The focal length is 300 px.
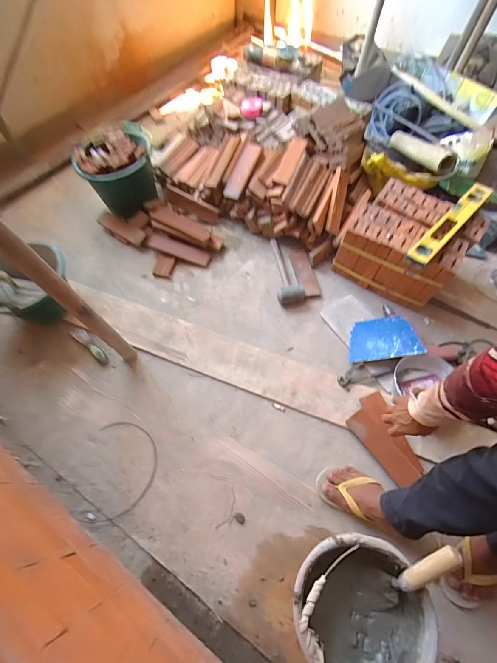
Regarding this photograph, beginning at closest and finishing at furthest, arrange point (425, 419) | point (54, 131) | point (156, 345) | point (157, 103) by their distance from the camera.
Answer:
point (425, 419) → point (156, 345) → point (54, 131) → point (157, 103)

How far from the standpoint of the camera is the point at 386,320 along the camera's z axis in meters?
0.990

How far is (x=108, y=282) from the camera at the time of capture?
44.76 inches

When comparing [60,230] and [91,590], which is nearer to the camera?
[91,590]

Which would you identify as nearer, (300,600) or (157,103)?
(300,600)

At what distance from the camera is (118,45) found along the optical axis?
60.07 inches

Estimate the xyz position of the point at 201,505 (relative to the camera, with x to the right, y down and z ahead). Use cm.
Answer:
(-12.5, 46.8, 81.2)

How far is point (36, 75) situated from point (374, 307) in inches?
66.69

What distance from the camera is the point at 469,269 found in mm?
1157

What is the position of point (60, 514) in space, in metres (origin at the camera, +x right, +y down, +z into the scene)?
(-0.463, 0.449, 0.740)

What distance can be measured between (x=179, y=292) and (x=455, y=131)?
52.94 inches

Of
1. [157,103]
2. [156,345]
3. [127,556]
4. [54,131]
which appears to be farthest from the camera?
[157,103]

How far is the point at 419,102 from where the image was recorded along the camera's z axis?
1322mm

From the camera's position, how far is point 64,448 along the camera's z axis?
85.6 cm

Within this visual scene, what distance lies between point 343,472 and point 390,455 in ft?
0.455

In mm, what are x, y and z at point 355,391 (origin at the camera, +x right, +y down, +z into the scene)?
(327, 183, 921)

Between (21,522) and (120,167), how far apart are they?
3.554ft

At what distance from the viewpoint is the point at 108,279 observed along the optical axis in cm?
114.4

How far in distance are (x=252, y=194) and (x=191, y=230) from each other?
0.866 feet

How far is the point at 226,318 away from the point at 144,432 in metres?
0.449

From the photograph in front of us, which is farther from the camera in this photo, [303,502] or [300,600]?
[303,502]

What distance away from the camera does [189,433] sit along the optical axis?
0.889 m

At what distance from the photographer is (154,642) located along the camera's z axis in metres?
0.572
